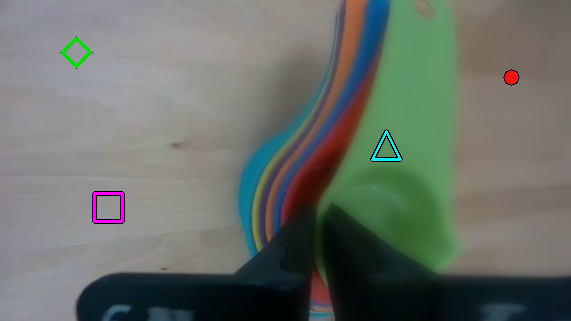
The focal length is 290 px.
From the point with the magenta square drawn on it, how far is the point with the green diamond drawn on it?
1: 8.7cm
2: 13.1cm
1
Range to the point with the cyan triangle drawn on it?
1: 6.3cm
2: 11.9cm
2
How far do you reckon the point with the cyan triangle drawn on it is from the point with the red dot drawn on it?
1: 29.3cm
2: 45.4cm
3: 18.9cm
3
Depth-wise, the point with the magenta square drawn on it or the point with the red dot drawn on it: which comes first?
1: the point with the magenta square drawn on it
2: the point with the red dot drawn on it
1
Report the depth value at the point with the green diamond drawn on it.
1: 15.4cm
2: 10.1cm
1
